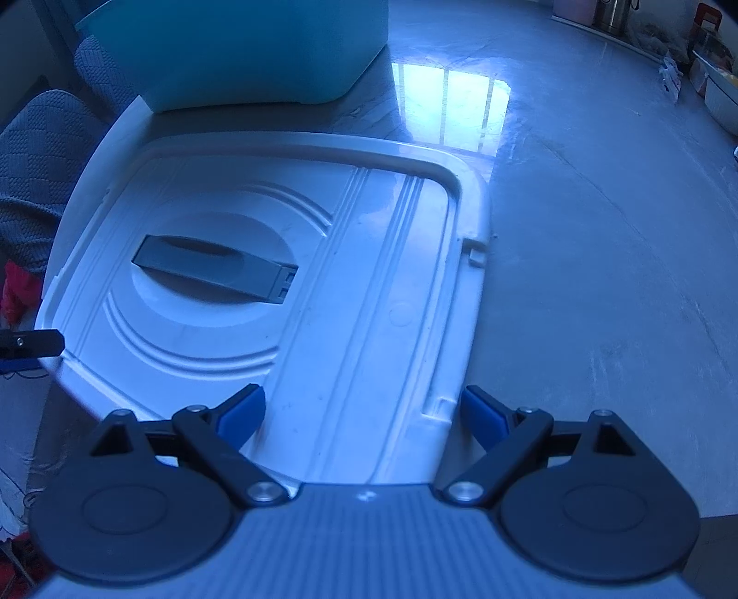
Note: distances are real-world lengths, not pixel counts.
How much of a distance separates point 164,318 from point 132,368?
3.8cm

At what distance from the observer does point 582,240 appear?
6.99 inches

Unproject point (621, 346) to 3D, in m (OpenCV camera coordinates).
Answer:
(0.135, 0.020, 0.149)

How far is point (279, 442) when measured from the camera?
0.13 m

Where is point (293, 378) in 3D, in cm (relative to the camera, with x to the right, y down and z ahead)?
(-3.6, 3.1, 15.0)

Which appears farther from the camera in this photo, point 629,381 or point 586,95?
point 586,95

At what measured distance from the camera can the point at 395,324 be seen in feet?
0.52

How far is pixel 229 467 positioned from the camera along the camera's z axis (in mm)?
61

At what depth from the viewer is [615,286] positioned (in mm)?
163

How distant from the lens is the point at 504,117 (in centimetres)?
23.0

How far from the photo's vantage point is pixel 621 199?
189mm

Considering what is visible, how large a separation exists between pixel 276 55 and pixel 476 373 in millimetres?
256

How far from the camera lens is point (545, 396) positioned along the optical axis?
145 millimetres

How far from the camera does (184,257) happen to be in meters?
0.19

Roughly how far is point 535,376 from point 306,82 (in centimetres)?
26.3

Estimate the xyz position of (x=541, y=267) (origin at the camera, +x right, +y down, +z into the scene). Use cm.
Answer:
(9.3, -2.3, 17.3)

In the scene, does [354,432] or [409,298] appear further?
[409,298]

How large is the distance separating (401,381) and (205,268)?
128 mm

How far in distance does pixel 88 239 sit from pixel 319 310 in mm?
232

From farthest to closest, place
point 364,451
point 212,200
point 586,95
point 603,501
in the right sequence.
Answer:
point 586,95 > point 212,200 > point 364,451 > point 603,501

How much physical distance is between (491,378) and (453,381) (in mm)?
21

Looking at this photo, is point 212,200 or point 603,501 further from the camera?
point 212,200

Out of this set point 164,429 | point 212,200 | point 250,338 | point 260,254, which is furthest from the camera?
point 212,200
